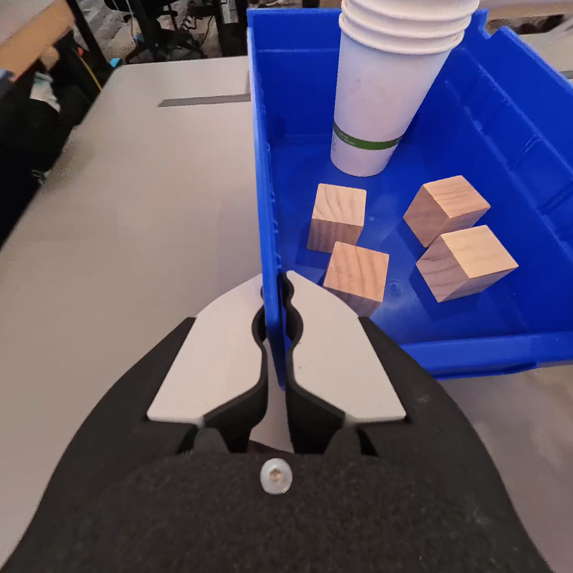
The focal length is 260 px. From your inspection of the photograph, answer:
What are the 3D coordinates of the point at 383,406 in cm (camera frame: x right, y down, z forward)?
(2.4, 3.0, 6.5)

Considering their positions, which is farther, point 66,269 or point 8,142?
point 8,142

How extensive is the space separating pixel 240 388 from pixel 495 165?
0.273 meters

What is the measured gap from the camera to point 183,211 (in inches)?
12.50

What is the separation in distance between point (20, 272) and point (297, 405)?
35.9cm

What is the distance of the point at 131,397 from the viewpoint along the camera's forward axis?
0.065m

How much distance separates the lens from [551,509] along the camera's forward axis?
0.542 feet

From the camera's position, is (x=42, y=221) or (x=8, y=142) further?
(x=8, y=142)

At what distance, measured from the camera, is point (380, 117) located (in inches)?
8.85

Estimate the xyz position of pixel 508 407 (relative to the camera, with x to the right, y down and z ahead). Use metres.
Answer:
(0.164, 0.091, 0.197)

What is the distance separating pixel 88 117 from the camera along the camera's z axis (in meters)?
0.442

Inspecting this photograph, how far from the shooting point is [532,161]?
0.200 metres

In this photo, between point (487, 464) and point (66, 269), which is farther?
point (66, 269)

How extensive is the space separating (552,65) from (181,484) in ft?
2.453

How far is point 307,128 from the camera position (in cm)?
30.5

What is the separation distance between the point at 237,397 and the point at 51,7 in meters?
0.710

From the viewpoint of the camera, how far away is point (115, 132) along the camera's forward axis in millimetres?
413
